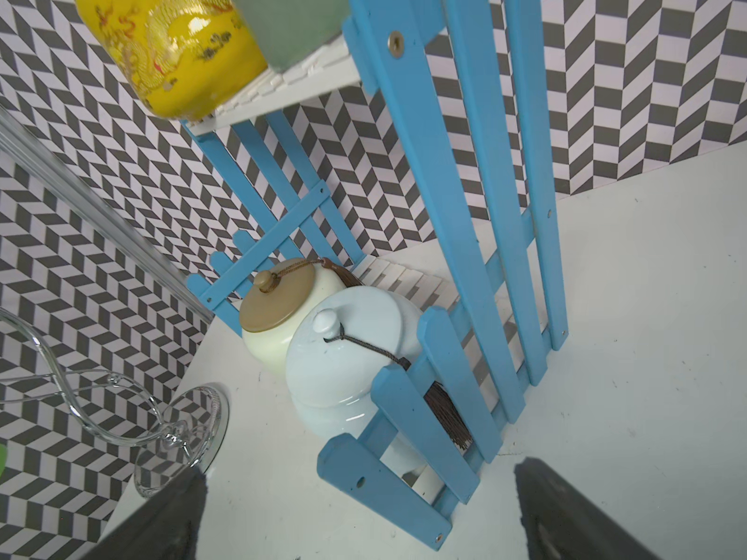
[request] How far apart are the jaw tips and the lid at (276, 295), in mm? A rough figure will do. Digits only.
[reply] 248
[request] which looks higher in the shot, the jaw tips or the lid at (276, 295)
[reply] the lid at (276, 295)
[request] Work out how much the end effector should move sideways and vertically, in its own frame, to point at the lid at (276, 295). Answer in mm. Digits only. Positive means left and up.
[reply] [72, -60]
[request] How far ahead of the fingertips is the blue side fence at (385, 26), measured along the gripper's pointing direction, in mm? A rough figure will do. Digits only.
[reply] 67
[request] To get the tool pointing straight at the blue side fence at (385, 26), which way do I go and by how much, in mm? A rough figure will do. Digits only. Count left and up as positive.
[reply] [-9, 115]
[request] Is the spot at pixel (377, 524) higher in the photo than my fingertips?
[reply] no
